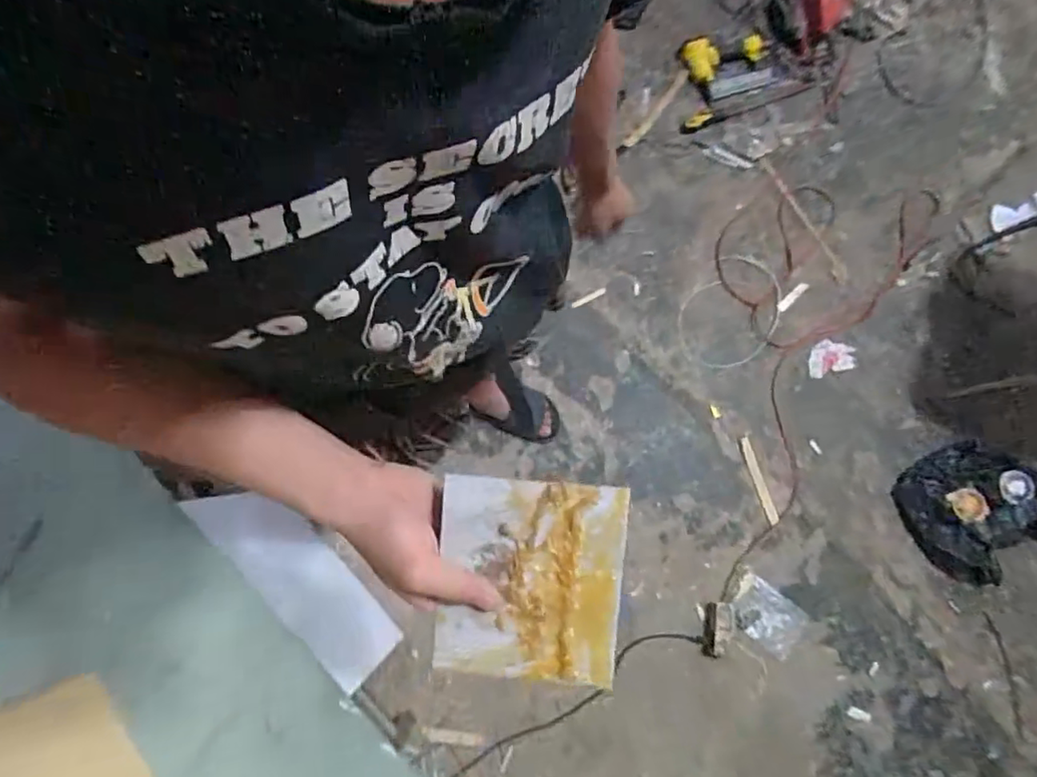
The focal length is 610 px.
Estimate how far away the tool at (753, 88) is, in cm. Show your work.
Edges: (679, 128), (814, 78)
True size across the view ≈ 38.5 cm
Size in the image = sqrt((814 - 679)^2 + (128 - 78)^2) = 144 px
Depth = focal length * true size / size in the image = 610 * 38.5 / 144 = 163.1 cm
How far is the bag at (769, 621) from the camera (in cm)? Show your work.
Edges: (735, 593), (798, 641)
True size across the view ≈ 17.8 cm
Size in the image = sqrt((798 - 735)^2 + (641 - 593)^2) = 79 px
Depth = focal length * true size / size in the image = 610 * 17.8 / 79 = 137.4 cm
